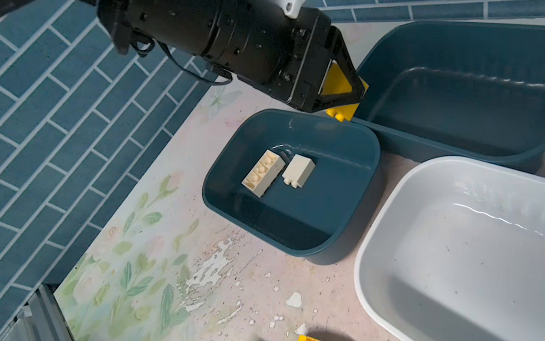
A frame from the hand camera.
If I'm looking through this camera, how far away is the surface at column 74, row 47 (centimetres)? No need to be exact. Roughly 64 cm from the viewpoint.
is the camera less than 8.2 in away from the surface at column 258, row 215 no
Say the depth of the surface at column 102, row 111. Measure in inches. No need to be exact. Approximately 27 in.
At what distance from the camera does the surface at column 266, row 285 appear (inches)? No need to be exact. It's 15 in away.
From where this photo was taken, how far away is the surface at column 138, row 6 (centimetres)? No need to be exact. It's about 19 cm away.
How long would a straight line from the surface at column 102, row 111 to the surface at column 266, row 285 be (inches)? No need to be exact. I'd say 20 in.
